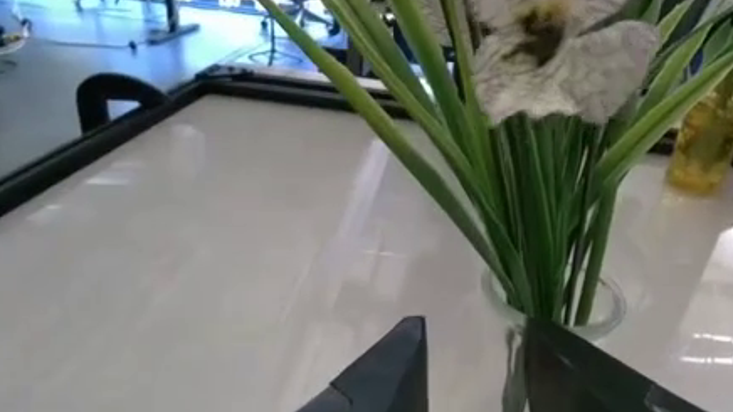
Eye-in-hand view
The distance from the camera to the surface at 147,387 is 33.8 centimetres.
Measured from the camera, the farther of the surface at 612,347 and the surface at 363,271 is the surface at 363,271.
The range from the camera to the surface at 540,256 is 12.5 centimetres.
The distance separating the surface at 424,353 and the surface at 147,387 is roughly 29.7 centimetres.
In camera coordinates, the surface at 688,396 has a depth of 34.6 centimetres.
